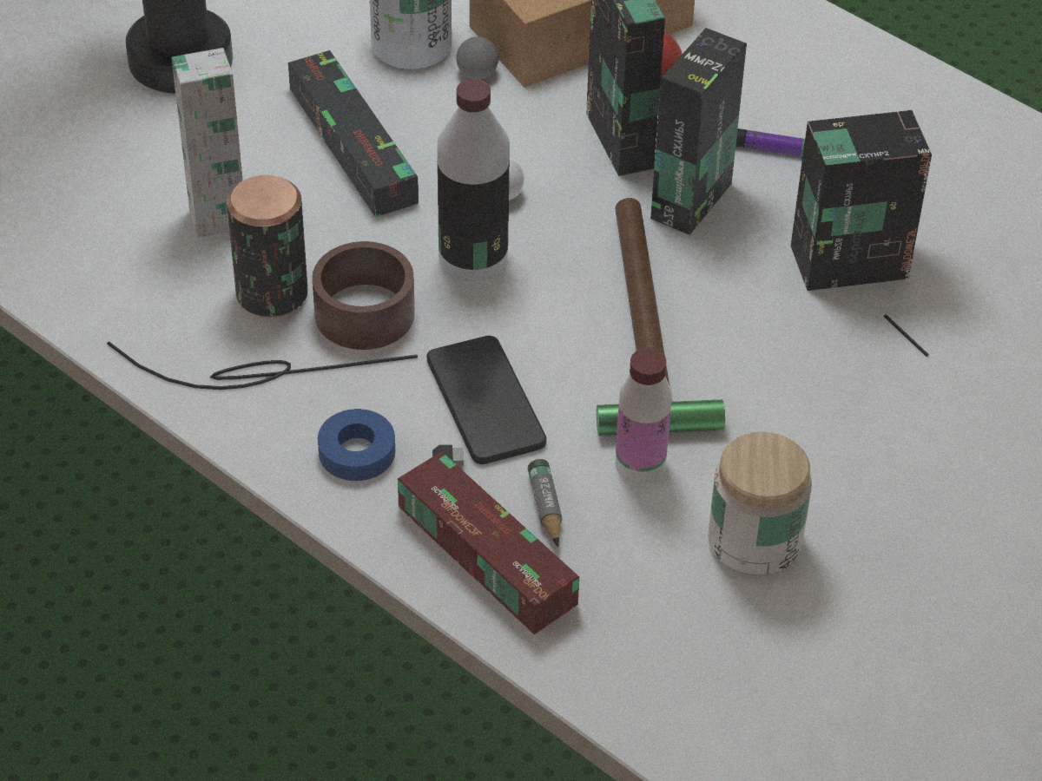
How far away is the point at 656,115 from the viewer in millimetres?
2274

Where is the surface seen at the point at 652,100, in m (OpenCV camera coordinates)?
(0.124, -0.275, 2.258)

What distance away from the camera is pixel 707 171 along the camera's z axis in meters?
2.231

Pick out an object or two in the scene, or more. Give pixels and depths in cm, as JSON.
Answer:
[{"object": "can", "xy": [267, 246], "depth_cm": 210.8}]

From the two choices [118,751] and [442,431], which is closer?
[442,431]

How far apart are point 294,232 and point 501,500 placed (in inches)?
12.13

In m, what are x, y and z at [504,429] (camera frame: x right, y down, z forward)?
(-0.014, 0.034, 2.079)

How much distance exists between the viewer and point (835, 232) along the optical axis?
2.163 m

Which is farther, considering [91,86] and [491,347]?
[91,86]

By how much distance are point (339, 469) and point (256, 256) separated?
0.217 m

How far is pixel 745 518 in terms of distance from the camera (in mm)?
1929

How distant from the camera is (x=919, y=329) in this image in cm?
218.2

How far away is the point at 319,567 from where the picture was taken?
287.5cm

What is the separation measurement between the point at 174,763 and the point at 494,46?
35.12 inches

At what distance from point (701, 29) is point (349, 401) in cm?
62.8

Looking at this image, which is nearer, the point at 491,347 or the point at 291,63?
the point at 491,347

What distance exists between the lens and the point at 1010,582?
78.05 inches

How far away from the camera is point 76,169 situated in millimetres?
2312
